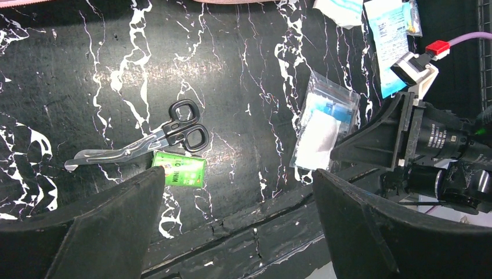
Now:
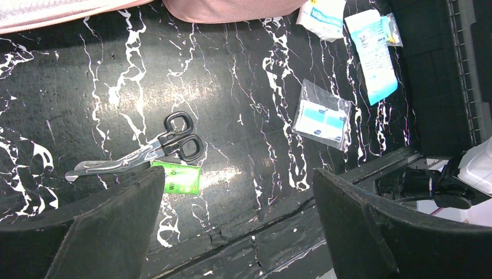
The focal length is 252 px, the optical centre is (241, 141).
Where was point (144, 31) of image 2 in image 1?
[149, 10]
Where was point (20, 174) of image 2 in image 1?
[17, 161]
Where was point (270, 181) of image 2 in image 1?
[275, 174]
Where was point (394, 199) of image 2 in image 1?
[397, 195]
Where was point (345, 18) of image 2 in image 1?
[365, 3]
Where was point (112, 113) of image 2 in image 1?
[115, 99]
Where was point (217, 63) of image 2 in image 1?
[227, 48]
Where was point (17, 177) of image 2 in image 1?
[13, 165]
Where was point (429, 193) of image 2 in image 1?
[434, 191]
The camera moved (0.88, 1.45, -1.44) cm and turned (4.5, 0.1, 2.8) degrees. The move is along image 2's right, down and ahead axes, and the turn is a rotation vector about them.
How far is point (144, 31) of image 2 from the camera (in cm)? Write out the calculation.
In image 1: (149, 10)
Lens distortion: small
Without the rotation = (149, 10) rotated by (-4.5, -0.1, -2.8) degrees = (146, 39)
Parallax in y = 39 − 31 = 8 px, too small to triangulate
Depth by eye ≈ 29.1 cm
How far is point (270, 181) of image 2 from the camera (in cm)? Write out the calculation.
In image 1: (275, 174)
Lens distortion: small
Without the rotation = (275, 174) rotated by (-4.5, -0.1, -2.8) degrees = (277, 193)
Parallax in y = 193 − 181 = 12 px
Pixels from centre = 193 − 141 = 52 px
Depth = (focal length × move down − pixels from centre × move ahead) ÷ parallax = (252 × 1.45 − 52 × (-1.44)) ÷ 12 = (365.4 − (-74.88)) ÷ 12 = 440.28 ÷ 12 = 36.7 cm
